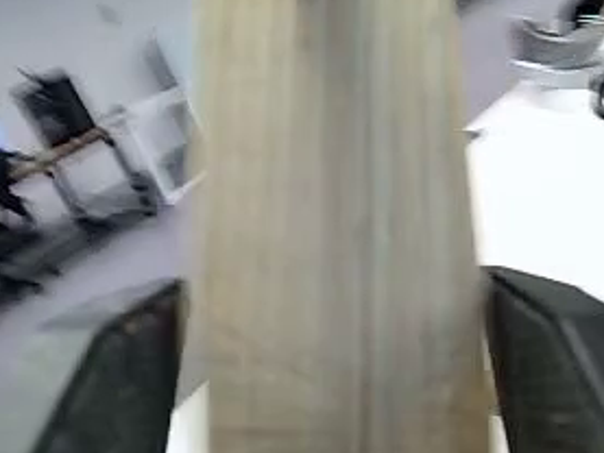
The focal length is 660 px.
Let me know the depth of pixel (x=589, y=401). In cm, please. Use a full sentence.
From the viewpoint of this photo, pixel (x=589, y=401) is 6.4 centimetres away.
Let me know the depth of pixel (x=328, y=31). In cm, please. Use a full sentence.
From the viewpoint of this photo, pixel (x=328, y=31) is 10.8 centimetres away.
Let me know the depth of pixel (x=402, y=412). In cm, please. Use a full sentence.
From the viewpoint of this photo, pixel (x=402, y=412) is 8.9 centimetres away.
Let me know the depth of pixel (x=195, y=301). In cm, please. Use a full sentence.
From the viewpoint of this photo, pixel (x=195, y=301) is 9.3 centimetres away.
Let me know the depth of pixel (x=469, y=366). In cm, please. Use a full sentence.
From the viewpoint of this photo, pixel (x=469, y=366) is 9.0 centimetres away.
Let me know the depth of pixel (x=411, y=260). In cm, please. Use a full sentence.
From the viewpoint of this photo, pixel (x=411, y=260) is 9.4 centimetres away.
